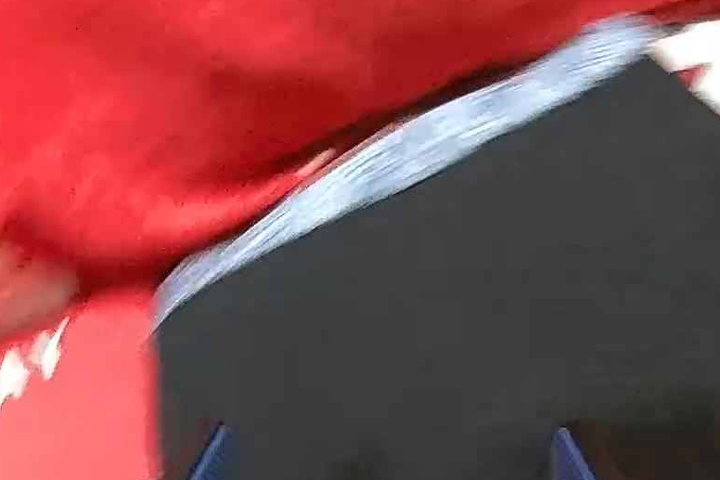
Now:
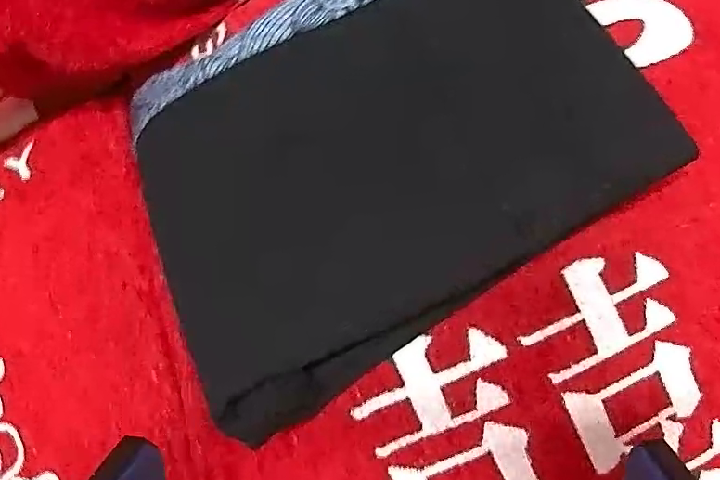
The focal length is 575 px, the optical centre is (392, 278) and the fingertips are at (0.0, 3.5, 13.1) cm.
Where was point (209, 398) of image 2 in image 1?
out of view
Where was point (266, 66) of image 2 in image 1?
[331, 236]
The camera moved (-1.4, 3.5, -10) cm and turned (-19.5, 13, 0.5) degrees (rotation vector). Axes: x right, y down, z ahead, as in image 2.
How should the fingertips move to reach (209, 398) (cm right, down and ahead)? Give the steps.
In image 1: out of view, so can't triangulate
Estimated depth ≈ 26.6 cm
Right of the camera ≈ -8.9 cm
Down from the camera ≈ 5.8 cm
Offset = (right, down, depth) - fingertips = (-8.9, 5.8, 26.6) - (0.0, 3.5, 13.1) = (-8.9, 2.3, 13.5) cm
If I closed now, would that point be between the fingertips? no
